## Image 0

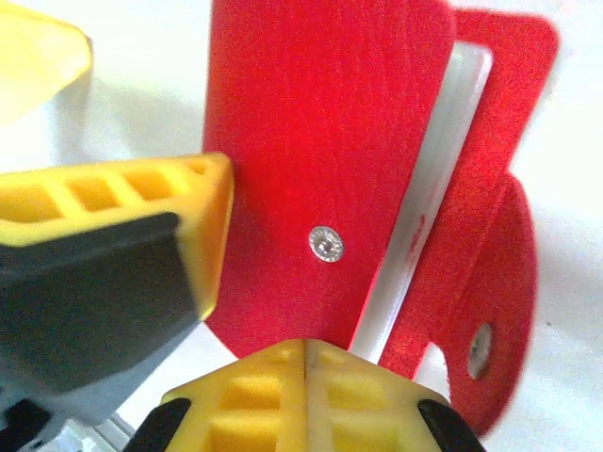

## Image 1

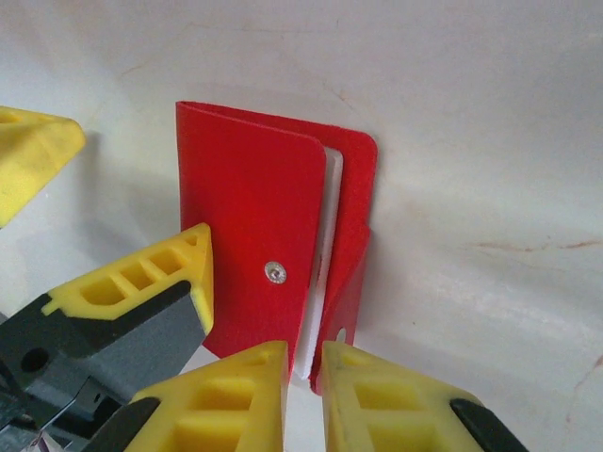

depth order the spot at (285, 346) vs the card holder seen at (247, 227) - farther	The card holder seen at (247, 227)
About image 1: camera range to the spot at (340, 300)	11 centimeters
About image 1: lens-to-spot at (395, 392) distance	7 centimeters
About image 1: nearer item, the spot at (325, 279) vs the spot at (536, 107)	The spot at (536, 107)
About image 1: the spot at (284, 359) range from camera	8 centimeters
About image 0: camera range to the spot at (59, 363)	7 centimeters
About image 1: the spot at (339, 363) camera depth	8 centimeters
